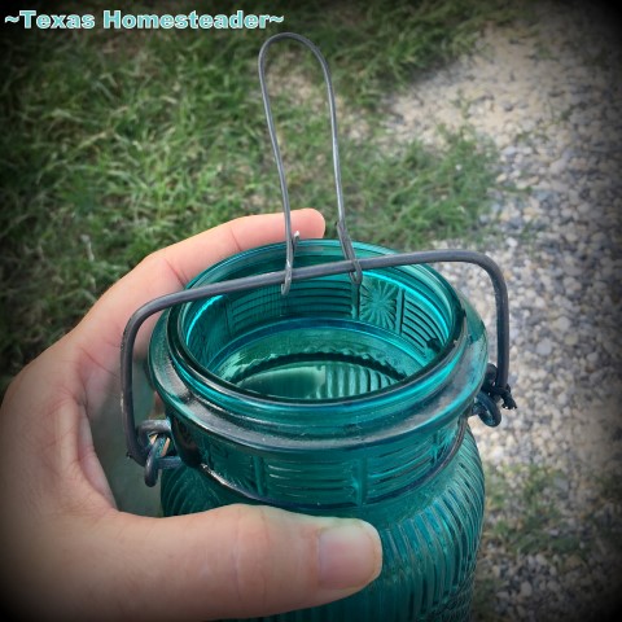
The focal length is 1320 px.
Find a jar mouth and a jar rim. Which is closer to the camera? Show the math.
Jar mouth: at (316, 336), depth ≈ 34.8 cm
Jar rim: at (309, 408), depth ≈ 28.5 cm
Compare the depths: 28.5 < 34.8
Closer to the camera: jar rim
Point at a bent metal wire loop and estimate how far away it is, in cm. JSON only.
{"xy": [160, 433], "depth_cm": 31.8}
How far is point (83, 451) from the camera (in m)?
0.338
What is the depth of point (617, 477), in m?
0.499
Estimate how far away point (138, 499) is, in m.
0.388
